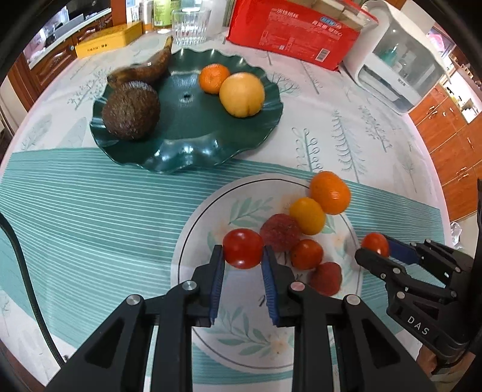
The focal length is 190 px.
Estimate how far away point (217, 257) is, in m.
0.103
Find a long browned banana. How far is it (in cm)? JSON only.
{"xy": [144, 70], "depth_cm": 15.8}
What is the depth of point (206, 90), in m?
0.197
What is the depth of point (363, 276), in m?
0.171
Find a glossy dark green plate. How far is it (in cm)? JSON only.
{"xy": [169, 157], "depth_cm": 16.2}
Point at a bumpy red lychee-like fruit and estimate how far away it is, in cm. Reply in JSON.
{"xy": [279, 232], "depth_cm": 14.3}
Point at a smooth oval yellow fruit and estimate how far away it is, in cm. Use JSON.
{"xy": [307, 216], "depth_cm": 15.4}
